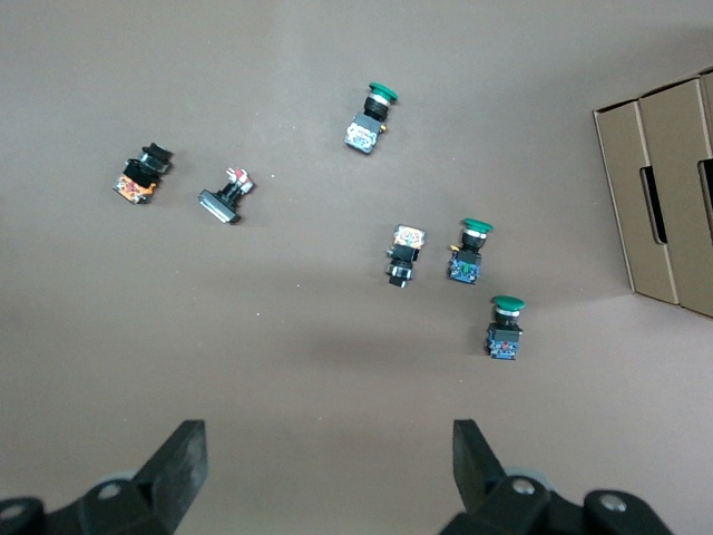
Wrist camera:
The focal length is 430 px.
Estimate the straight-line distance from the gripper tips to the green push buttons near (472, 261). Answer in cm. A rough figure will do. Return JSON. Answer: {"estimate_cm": 41}
